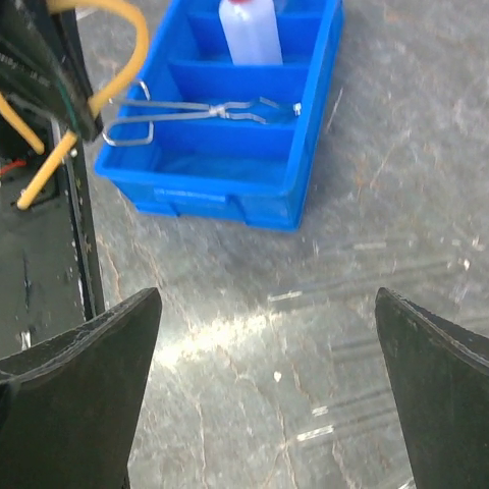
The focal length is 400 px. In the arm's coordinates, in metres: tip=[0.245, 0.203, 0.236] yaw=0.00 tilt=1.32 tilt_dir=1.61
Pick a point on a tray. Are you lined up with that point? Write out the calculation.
Tray: at (243, 163)
Spot straight below the gripper: (306, 380)
Gap right in the image ≈ -0.060 m
Gap up in the image ≈ 0.236 m
Image right, in the arm's axes = (cos(yaw), sin(yaw)) = (cos(0.00), sin(0.00)) = (1.000, 0.000)
Image up, in the arm's axes = (-sin(yaw), cos(yaw)) = (0.000, 1.000)
Move = gap right × image right + gap up × image up = -0.060 × (1.000, 0.000) + 0.236 × (0.000, 1.000) = (-0.060, 0.236) m
Goal = tip + move = (0.245, 0.203) + (-0.060, 0.236) = (0.185, 0.439) m
Length of the move = √((-0.060)² + 0.236²) = 0.244 m
Lined up (within 0.02 m)? 0.244 ≥ 0.02, so no
